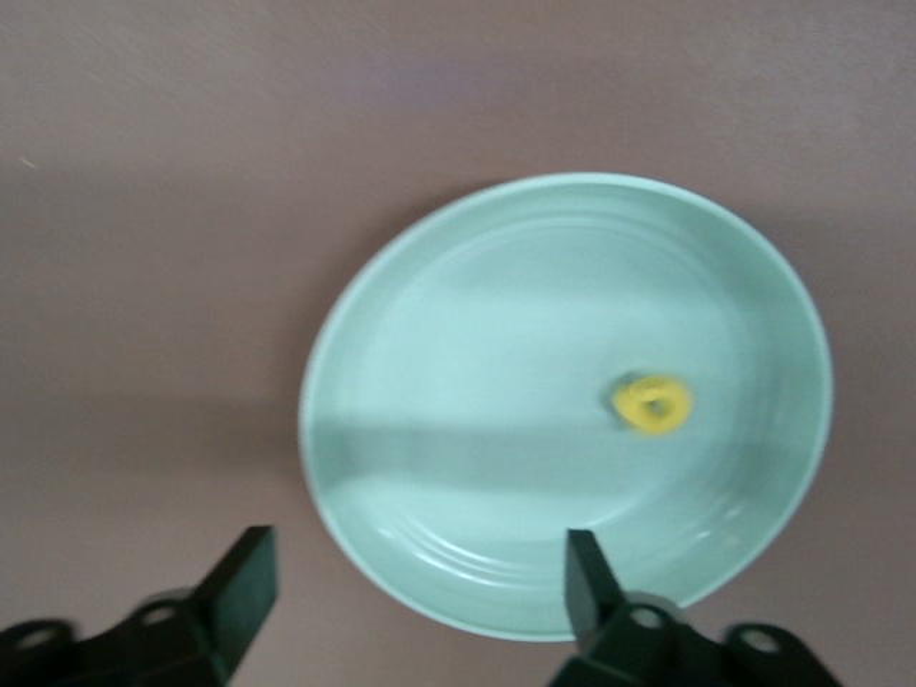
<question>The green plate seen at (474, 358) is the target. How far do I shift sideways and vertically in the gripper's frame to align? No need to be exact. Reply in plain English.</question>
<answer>The in-plane displacement from the gripper axis to the green plate seen at (474, 358) amounts to 2 centimeters to the right and 5 centimeters up.</answer>
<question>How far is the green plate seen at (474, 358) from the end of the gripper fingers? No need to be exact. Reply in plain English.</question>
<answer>From the fingertips, the distance to the green plate seen at (474, 358) comes to 8 centimeters.</answer>
